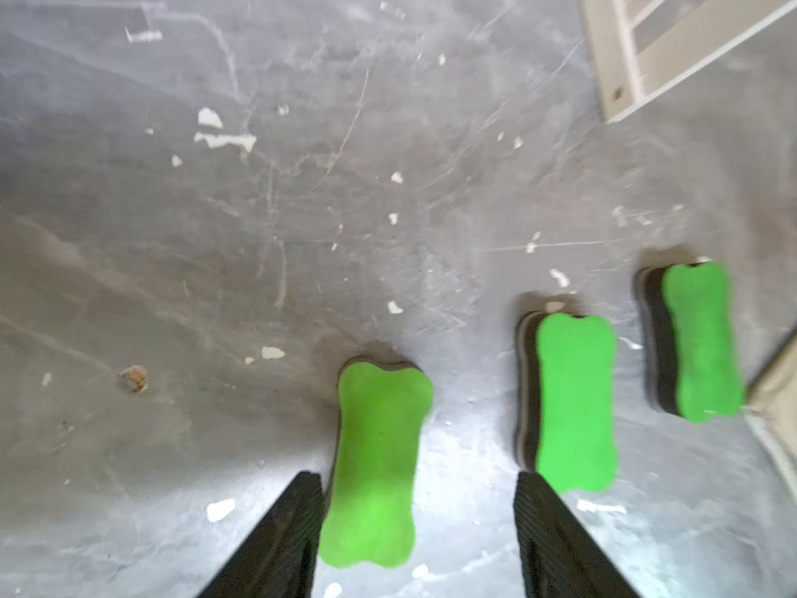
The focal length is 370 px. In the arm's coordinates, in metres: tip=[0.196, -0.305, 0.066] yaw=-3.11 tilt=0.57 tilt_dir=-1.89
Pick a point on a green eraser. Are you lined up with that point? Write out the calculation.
Green eraser: at (386, 395)
Spot straight below the gripper: (386, 434)
Error right in the image ≈ -0.001 m
Error up in the image ≈ 0.014 m
Image right, in the arm's axes = (cos(yaw), sin(yaw)) = (cos(-3.11), sin(-3.11)) = (-1.000, -0.032)
Image up, in the arm's axes = (-sin(yaw), cos(yaw)) = (0.032, -1.000)
Move = error right * image right + error up * image up = -0.001 * (-1.000, -0.032) + 0.014 * (0.032, -1.000) = (0.001, -0.014) m
Goal = tip + move = (0.196, -0.305) + (0.001, -0.014) = (0.197, -0.319) m
Distance to move = sqrt(0.001^2 + (-0.014)^2) = 0.014 m
Lined up (within 0.02 m)? 0.014 < 0.02, so yes
